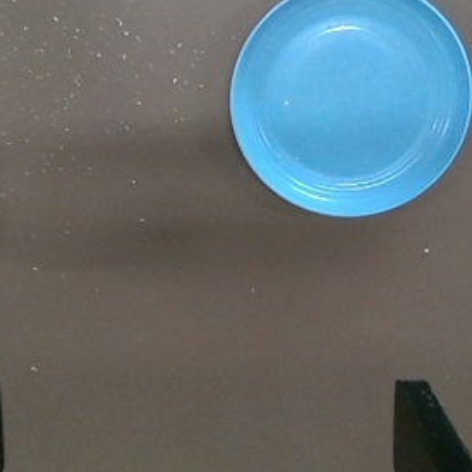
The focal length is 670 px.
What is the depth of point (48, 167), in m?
0.581
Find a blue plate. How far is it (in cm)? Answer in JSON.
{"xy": [352, 83], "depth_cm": 55.5}
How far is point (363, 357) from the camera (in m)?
0.619
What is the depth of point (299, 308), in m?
0.609
